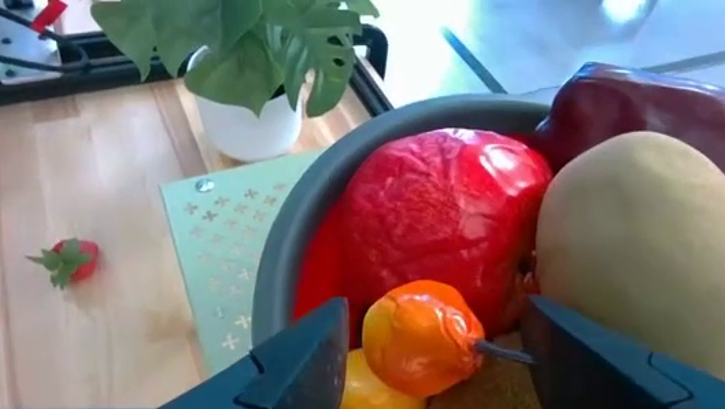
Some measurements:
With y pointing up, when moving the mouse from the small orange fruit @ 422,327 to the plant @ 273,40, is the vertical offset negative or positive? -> positive
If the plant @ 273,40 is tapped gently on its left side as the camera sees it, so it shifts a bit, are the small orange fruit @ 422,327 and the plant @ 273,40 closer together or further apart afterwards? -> closer together
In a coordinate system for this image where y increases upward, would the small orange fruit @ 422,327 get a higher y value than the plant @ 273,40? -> no
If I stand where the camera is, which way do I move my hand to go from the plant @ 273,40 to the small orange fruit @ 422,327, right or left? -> right
